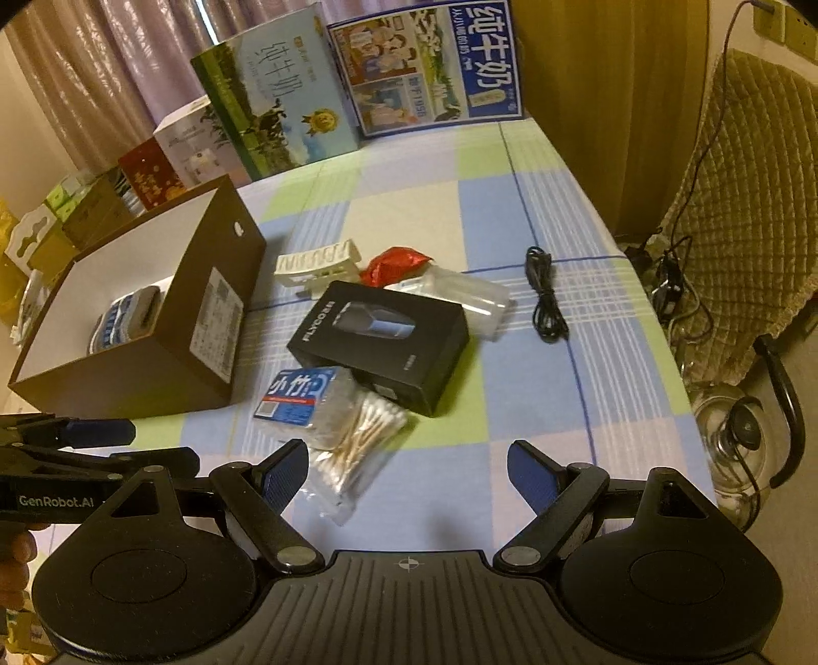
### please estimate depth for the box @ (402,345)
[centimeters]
27.8 centimeters

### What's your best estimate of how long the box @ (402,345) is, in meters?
0.130 meters

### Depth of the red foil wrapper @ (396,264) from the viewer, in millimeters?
352 millimeters

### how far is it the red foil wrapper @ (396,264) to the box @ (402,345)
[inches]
4.2 inches

